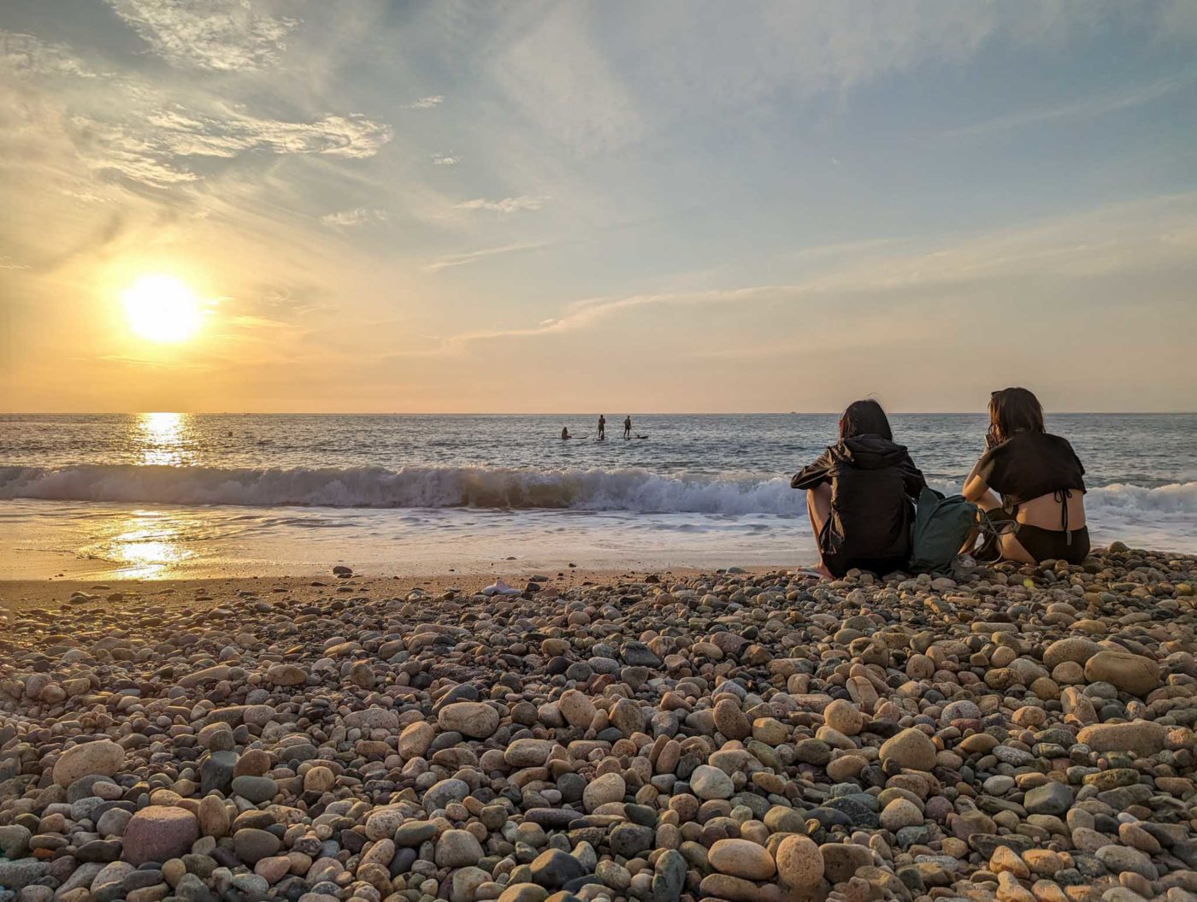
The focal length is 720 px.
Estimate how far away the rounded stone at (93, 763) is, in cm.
266.2
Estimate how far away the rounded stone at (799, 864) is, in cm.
205.1
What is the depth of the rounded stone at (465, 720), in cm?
299.2
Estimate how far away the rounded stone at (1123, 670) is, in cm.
317.2
